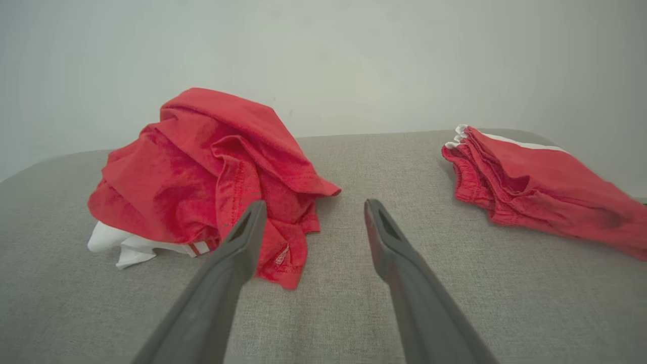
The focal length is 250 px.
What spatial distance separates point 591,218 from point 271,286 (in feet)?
0.89

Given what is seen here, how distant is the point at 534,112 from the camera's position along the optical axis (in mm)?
535

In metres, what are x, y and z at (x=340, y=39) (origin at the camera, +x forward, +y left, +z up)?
(0.496, -0.036, 0.326)

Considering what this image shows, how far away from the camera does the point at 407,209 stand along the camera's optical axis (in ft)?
0.83

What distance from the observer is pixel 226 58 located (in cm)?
53.3

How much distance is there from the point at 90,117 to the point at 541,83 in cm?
110.3

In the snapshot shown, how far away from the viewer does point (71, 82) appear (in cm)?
58.5

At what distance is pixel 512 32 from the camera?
0.46 metres

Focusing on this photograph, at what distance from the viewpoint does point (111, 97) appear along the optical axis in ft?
1.97

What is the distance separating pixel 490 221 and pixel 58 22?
3.011 feet

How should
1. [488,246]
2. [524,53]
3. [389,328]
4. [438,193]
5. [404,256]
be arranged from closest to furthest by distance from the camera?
[404,256]
[389,328]
[488,246]
[438,193]
[524,53]

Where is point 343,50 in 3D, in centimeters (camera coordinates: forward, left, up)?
(50.6, -4.1, 31.0)

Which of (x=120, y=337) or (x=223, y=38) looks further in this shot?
(x=223, y=38)

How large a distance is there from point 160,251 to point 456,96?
610 millimetres

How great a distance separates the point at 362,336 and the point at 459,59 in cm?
56.4

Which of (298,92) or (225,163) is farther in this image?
(298,92)

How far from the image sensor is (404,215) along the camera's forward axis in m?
0.25

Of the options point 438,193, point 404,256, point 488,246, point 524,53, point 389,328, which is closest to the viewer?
point 404,256

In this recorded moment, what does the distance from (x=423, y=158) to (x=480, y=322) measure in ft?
0.74

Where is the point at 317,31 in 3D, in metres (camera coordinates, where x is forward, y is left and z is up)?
(0.491, 0.012, 0.341)

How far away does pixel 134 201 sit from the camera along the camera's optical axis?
0.549 ft

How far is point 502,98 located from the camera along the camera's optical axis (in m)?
0.53

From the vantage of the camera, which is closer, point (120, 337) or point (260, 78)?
point (120, 337)
